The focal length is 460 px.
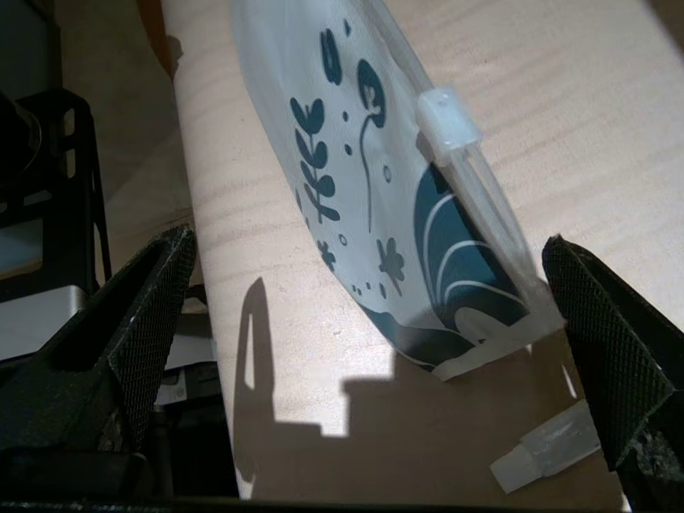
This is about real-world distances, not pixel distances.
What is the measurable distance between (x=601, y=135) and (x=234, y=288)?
152 mm

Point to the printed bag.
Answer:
[401, 214]

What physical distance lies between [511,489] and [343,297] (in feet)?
0.271

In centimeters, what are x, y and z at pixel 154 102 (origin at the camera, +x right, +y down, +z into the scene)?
(-50.7, -41.7, 123.0)

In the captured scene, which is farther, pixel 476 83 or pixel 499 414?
pixel 476 83

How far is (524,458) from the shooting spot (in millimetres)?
139

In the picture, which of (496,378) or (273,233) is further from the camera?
(273,233)

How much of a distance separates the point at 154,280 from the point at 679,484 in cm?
9.5

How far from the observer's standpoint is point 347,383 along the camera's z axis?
16.2 cm

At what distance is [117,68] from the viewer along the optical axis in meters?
1.301

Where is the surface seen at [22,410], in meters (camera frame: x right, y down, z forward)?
(-0.045, 0.022, 0.063)

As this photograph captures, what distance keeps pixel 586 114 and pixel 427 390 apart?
0.394 ft

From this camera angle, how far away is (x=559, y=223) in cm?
16.5

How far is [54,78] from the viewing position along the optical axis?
129.8cm

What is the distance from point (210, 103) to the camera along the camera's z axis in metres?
0.214

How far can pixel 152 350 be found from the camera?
0.293 feet

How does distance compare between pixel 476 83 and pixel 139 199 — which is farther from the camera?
pixel 139 199

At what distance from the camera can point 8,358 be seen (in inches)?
14.78
